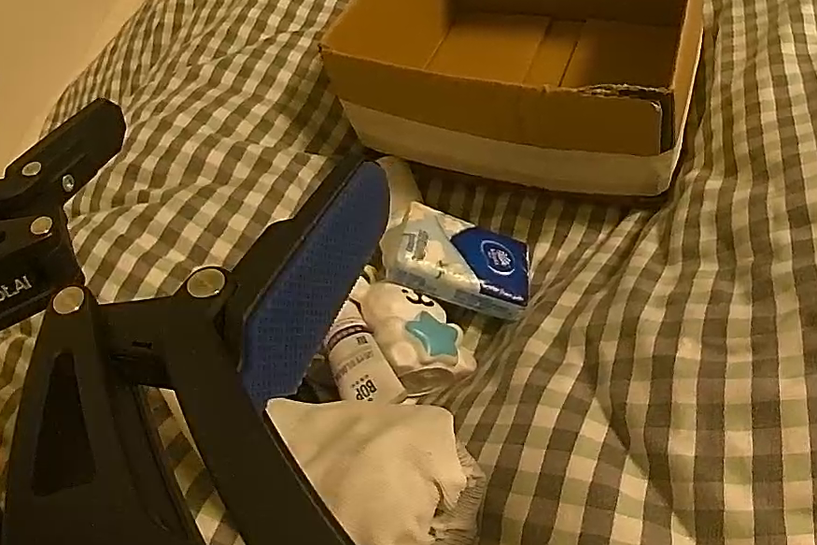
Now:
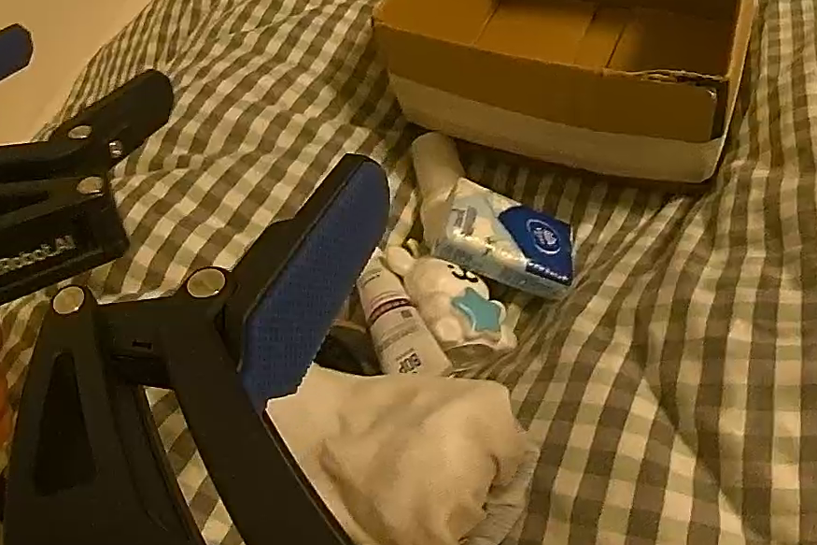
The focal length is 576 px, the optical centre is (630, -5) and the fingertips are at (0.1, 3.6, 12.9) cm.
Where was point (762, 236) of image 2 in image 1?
[714, 249]
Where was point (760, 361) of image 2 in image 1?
[709, 379]
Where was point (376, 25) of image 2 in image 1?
[324, 52]
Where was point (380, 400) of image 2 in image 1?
[324, 429]
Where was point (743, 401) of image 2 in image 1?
[693, 421]
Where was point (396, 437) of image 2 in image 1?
[338, 465]
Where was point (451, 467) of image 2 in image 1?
[392, 494]
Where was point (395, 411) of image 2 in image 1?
[337, 439]
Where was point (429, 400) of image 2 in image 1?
[370, 427]
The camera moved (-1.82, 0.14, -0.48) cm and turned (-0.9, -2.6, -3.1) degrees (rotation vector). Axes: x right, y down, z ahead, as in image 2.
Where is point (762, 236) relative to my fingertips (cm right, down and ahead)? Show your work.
In image 1: (714, 249)
Lens distortion: too large to triangulate
Depth by eye ≈ 24.4 cm
Right of the camera ≈ 6.1 cm
Down from the camera ≈ 11.1 cm
Offset = (right, down, depth) - fingertips = (6.1, 11.1, 24.4) - (0.1, 3.6, 12.9) = (6.0, 7.5, 11.5) cm
If I closed now, would that point be between the fingertips? no
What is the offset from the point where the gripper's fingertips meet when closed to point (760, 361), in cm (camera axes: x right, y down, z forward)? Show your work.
In image 1: (709, 379)
Lens distortion: too large to triangulate
Depth by eye ≈ 17.1 cm
Right of the camera ≈ 4.6 cm
Down from the camera ≈ 13.0 cm
Offset = (right, down, depth) - fingertips = (4.6, 13.0, 17.1) - (0.1, 3.6, 12.9) = (4.5, 9.4, 4.2) cm
If I closed now, would that point be between the fingertips? no
